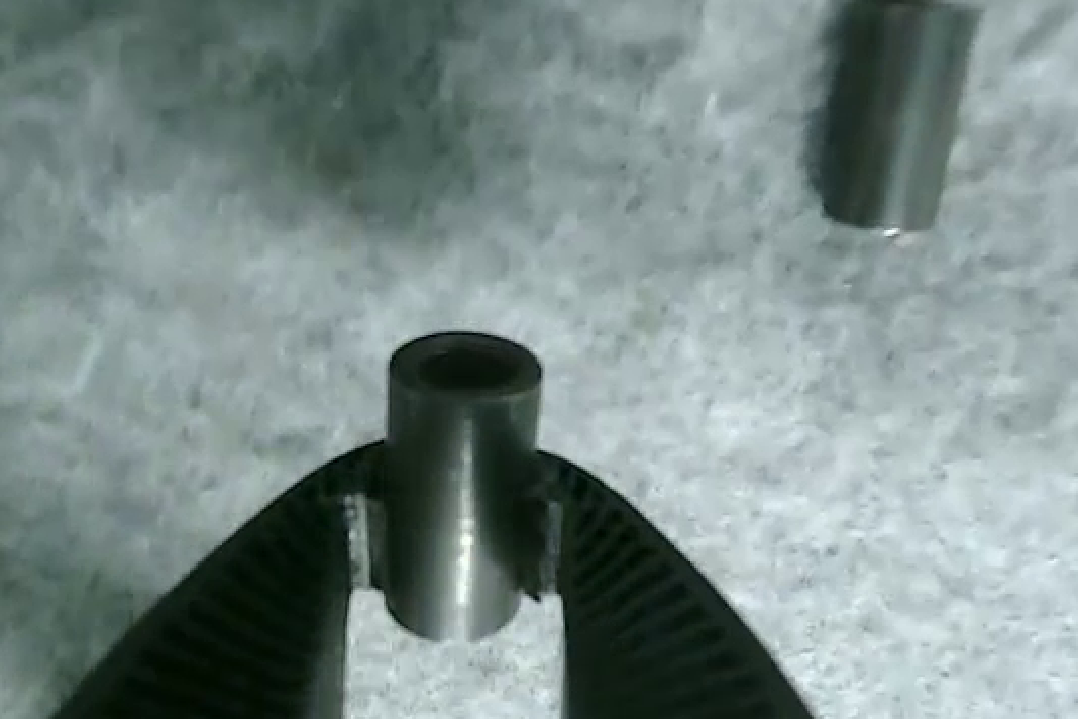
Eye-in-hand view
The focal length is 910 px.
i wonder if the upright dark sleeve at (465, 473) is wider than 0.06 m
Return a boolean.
False
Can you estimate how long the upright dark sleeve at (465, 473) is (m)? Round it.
Around 0.04 m
